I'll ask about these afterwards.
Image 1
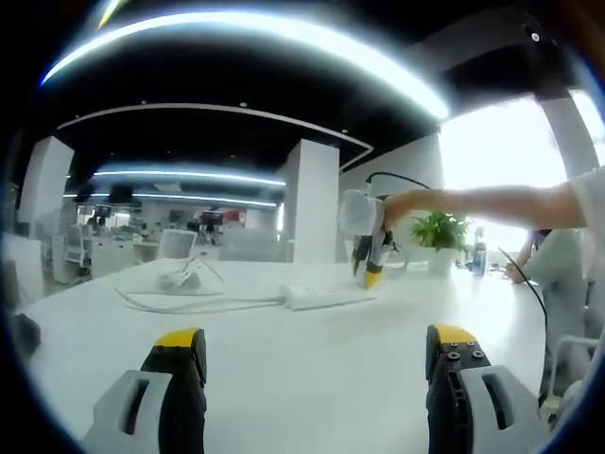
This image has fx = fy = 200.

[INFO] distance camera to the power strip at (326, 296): 13.4 in.
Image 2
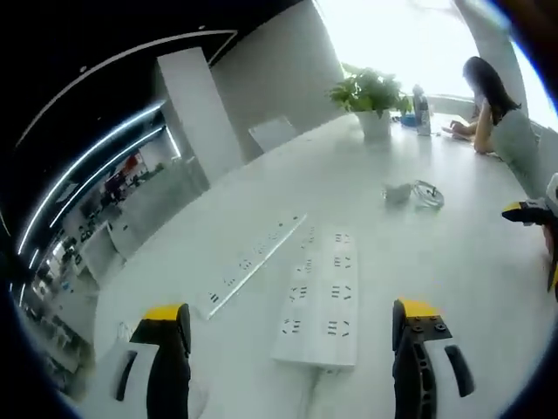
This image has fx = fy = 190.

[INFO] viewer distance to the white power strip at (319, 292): 7.9 in.
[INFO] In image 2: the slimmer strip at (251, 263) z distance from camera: 12.3 in.
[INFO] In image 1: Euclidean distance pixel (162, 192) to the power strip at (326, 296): 196.3 in.
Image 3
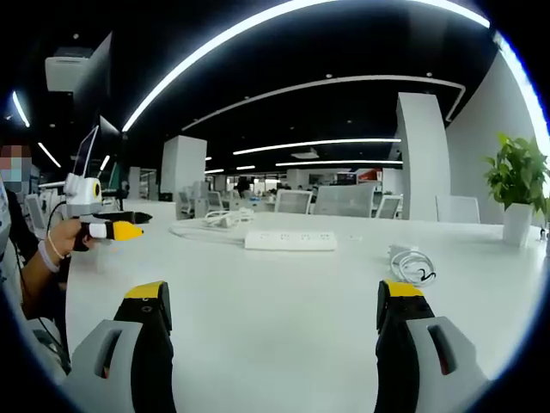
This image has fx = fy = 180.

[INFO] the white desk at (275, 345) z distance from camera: 4.7 in.
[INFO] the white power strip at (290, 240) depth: 15.6 in.
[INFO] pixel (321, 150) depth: 184.3 in.
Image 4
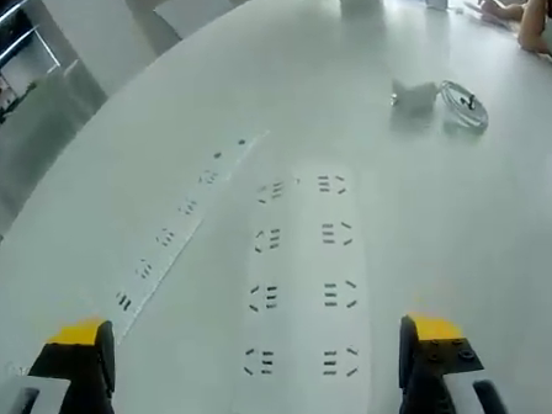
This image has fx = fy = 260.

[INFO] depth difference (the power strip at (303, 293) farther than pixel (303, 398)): 1.8 in.
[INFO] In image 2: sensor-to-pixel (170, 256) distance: 16.1 in.
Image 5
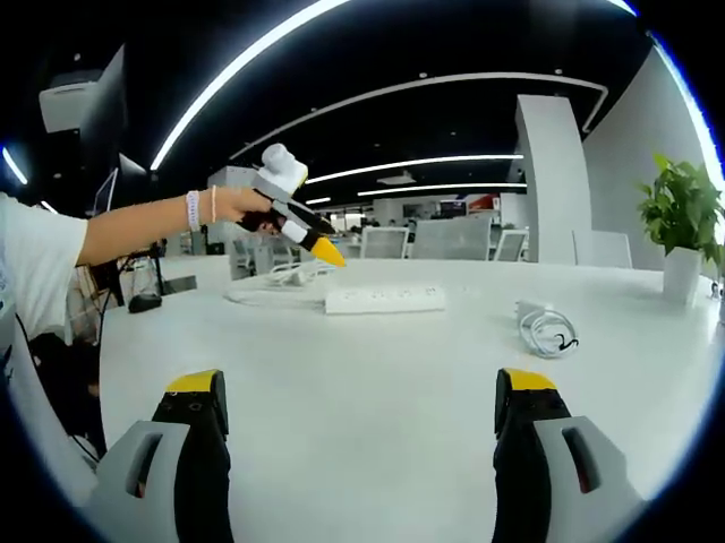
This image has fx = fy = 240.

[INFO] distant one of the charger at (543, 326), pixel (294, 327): Pixel (294, 327).
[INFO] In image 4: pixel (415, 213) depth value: 8.1 in.
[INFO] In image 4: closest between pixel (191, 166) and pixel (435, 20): Pixel (191, 166).
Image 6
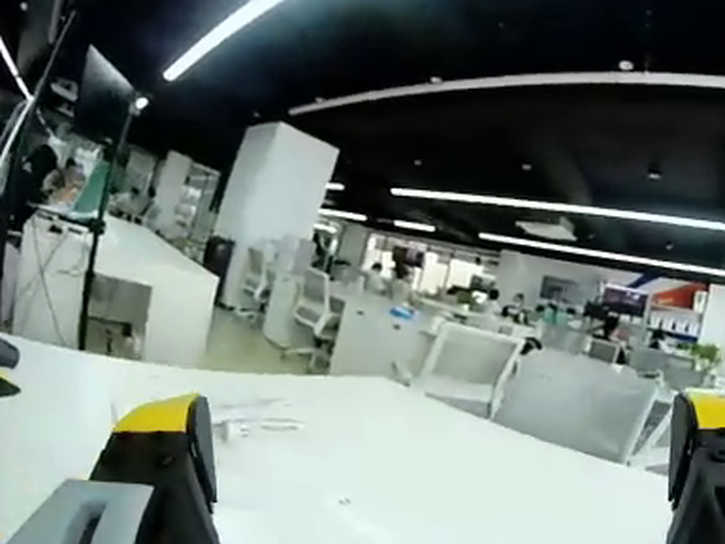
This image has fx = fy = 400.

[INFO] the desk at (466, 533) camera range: 17.3 in.
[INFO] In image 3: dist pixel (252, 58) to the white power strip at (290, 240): 106.5 in.
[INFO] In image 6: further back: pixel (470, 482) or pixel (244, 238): Pixel (244, 238).
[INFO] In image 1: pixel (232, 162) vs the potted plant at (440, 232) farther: Pixel (232, 162).
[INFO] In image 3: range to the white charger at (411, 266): 9.9 in.
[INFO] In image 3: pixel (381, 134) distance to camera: 142.7 in.
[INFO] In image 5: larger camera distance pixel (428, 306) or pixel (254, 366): Pixel (428, 306).
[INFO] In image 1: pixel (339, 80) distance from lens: 68.1 in.
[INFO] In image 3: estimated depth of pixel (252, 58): 77.1 in.
